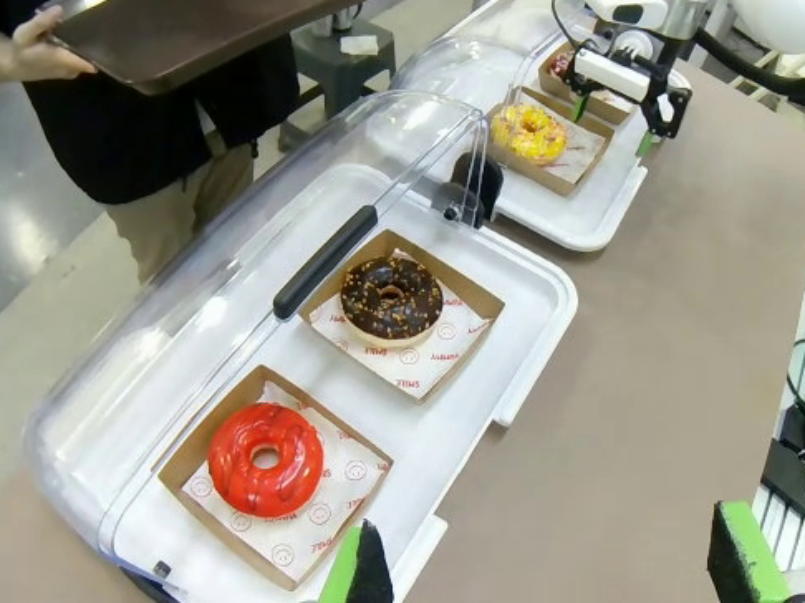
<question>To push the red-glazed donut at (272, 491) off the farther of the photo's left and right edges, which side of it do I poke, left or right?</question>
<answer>Left</answer>
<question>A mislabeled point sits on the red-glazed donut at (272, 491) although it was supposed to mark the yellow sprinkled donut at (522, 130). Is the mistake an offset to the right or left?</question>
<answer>Left</answer>
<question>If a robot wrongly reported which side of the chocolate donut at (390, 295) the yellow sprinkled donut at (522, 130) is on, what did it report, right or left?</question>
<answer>Left</answer>
